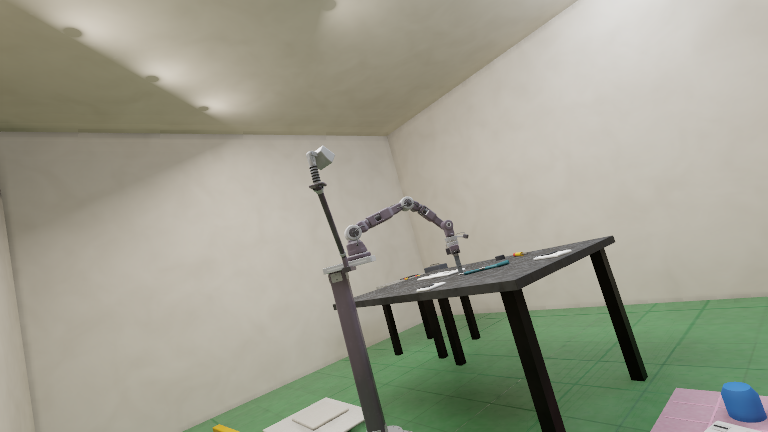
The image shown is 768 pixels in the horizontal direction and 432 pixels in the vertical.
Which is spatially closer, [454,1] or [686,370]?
[686,370]

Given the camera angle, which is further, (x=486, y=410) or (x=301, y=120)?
(x=301, y=120)

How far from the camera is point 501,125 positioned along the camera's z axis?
12.860 feet

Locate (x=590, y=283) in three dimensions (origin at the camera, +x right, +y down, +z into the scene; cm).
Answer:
(196.1, 64.1, 342.7)

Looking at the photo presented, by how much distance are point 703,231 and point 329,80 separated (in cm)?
332.5

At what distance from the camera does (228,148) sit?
389.9 centimetres

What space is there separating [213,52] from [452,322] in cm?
270.3

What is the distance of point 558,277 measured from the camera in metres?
3.657

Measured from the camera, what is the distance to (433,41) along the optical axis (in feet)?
10.576

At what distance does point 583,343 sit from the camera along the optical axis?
8.478ft

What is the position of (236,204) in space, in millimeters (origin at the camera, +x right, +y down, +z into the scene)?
(-1552, -121, 3796)

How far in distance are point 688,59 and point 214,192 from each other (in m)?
4.228

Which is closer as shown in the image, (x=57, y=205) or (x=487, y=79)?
(x=57, y=205)

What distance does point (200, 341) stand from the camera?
3287mm

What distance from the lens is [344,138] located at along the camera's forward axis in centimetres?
488.6

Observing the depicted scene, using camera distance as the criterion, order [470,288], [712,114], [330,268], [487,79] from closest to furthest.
1. [470,288]
2. [330,268]
3. [712,114]
4. [487,79]

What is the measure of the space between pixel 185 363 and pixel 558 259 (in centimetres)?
317.8

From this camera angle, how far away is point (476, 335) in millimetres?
3398

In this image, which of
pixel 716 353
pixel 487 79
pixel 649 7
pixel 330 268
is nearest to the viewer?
pixel 330 268

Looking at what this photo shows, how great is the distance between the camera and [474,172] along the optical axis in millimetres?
4266

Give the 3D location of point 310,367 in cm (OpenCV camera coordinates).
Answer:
(-77.8, 160.4, 382.2)

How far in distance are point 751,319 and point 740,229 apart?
0.710m

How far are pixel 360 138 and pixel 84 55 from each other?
3.172m
